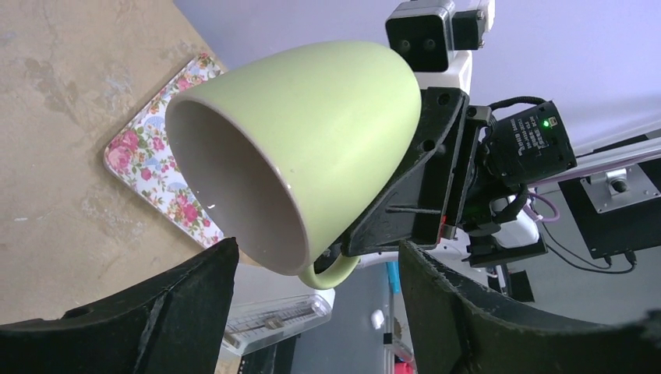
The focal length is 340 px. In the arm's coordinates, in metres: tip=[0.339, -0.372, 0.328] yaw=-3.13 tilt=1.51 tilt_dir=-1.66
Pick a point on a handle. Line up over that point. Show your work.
Handle: pixel (324, 280)
Spot straight below the gripper: (10, 328)
Error right in the image ≈ 0.028 m
Error up in the image ≈ -0.005 m, ignoring height (the point only appears above the landing spot because of the viewpoint)
Image right, in the arm's axes = (cos(yaw), sin(yaw)) = (cos(-3.13), sin(-3.13)) = (-1.000, -0.012)
Image up, in the arm's axes = (-sin(yaw), cos(yaw)) = (0.012, -1.000)
Move = error right * image right + error up * image up = 0.028 * (-1.000, -0.012) + (-0.005) * (0.012, -1.000) = (-0.028, 0.005) m
Goal = tip + move = (0.339, -0.372) + (-0.028, 0.005) = (0.311, -0.367) m
Distance to move = sqrt((-0.028)^2 + 0.005^2) = 0.028 m
Lined up before the move (within 0.02 m)? 0.028 >= 0.02, so no
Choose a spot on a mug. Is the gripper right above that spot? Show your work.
Mug: pixel (290, 132)
Spot straight below the gripper: (10, 328)
Error right in the image ≈ -0.055 m, ignoring height (the point only appears right of the landing spot because of the viewpoint)
Error up in the image ≈ 0.009 m
Image right, in the arm's axes = (cos(yaw), sin(yaw)) = (cos(-3.13), sin(-3.13)) = (-1.000, -0.012)
Image up, in the arm's axes = (-sin(yaw), cos(yaw)) = (0.012, -1.000)
Move = error right * image right + error up * image up = -0.055 * (-1.000, -0.012) + 0.009 * (0.012, -1.000) = (0.055, -0.008) m
Goal = tip + move = (0.339, -0.372) + (0.055, -0.008) = (0.394, -0.380) m
Distance to move = sqrt(0.055^2 + (-0.008)^2) = 0.056 m
Lined up (within 0.02 m)? 0.056 >= 0.02, so no
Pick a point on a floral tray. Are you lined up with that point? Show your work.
Floral tray: pixel (139, 159)
Spot straight below the gripper: (10, 328)
Error right in the image ≈ 0.035 m
Error up in the image ≈ 0.210 m
Image right, in the arm's axes = (cos(yaw), sin(yaw)) = (cos(-3.13), sin(-3.13)) = (-1.000, -0.012)
Image up, in the arm's axes = (-sin(yaw), cos(yaw)) = (0.012, -1.000)
Move = error right * image right + error up * image up = 0.035 * (-1.000, -0.012) + 0.210 * (0.012, -1.000) = (-0.032, -0.210) m
Goal = tip + move = (0.339, -0.372) + (-0.032, -0.210) = (0.307, -0.582) m
Distance to move = sqrt((-0.032)^2 + (-0.210)^2) = 0.212 m
Lined up (within 0.02 m)? 0.212 >= 0.02, so no
